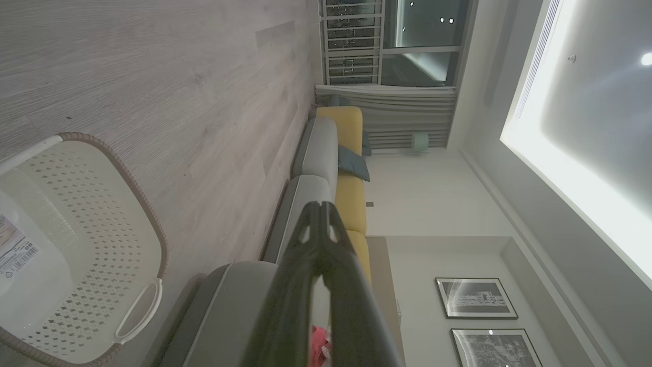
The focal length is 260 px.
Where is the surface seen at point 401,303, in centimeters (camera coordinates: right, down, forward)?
(76.6, 121.4, 261.6)

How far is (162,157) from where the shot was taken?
0.68 meters

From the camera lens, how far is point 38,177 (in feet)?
1.14

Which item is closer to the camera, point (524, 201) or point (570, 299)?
point (570, 299)

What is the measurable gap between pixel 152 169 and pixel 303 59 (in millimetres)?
2781

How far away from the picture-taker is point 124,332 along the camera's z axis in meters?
0.39

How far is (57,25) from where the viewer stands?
405mm

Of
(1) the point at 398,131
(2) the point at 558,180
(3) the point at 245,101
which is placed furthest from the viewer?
(1) the point at 398,131

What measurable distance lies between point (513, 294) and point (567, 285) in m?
0.49

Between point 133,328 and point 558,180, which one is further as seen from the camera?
point 558,180

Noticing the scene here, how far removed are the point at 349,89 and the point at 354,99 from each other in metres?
0.18

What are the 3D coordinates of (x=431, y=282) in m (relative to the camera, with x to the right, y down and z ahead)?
(1.159, 1.088, 2.825)

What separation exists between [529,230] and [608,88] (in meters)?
1.71

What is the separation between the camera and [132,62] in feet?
1.89

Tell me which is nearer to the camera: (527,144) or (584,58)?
(584,58)

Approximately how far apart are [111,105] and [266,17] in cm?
140.3

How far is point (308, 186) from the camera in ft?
6.41

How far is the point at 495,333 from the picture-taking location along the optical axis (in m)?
2.31

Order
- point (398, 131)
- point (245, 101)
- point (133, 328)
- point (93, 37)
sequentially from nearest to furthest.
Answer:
point (133, 328)
point (93, 37)
point (245, 101)
point (398, 131)

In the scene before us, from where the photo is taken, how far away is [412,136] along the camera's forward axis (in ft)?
15.17

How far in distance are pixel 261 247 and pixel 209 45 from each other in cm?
104.7

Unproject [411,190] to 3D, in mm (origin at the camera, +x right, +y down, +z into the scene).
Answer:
(1213, 101, 3676)

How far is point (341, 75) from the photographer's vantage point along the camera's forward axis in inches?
172.52
